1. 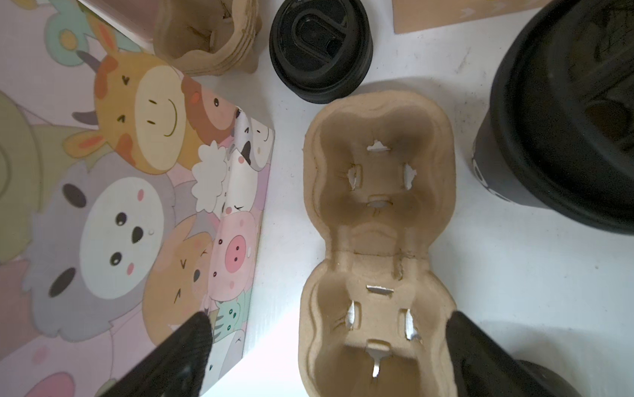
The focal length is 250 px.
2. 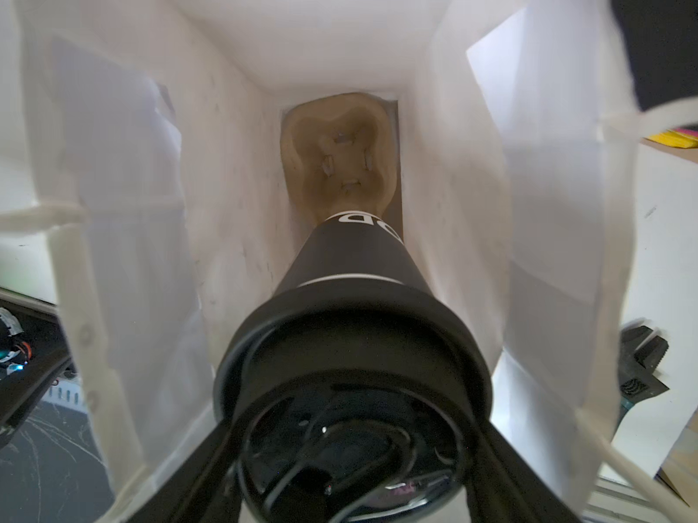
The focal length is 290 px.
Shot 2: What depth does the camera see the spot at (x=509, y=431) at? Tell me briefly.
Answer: 16.0 cm from the camera.
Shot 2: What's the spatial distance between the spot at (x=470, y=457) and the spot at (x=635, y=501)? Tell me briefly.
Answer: Roughly 54.7 cm.
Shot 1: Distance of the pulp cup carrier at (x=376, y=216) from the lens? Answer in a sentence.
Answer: The depth is 18.9 cm.
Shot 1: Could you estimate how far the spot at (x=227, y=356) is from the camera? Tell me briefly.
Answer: Maybe 22.7 cm.
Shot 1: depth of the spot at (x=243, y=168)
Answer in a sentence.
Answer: Its depth is about 21.6 cm.
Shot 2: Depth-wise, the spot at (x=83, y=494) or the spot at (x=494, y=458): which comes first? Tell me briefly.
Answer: Looks like the spot at (x=494, y=458).
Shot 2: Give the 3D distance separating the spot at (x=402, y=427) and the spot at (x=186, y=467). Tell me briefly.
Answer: Close to 4.8 cm.
